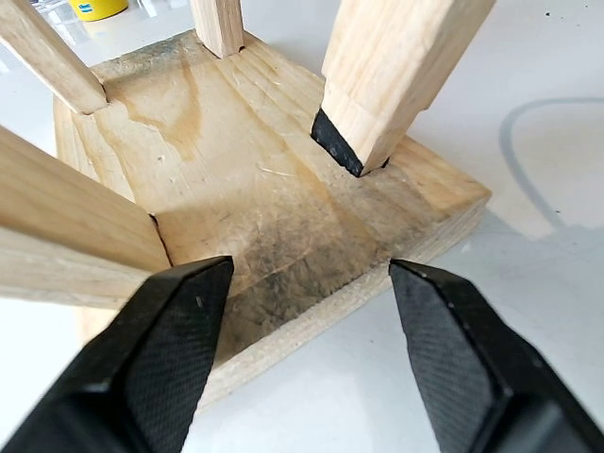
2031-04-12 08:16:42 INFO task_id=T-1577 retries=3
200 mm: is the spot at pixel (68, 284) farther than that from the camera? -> no
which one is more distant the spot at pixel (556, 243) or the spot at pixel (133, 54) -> spot at pixel (133, 54)
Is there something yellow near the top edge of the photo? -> Yes, at the top left.
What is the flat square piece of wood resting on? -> A pale, shiny surface.
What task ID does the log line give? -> The task ID in the log line is T-1577.
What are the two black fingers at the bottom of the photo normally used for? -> They are used for gripping and holding objects.
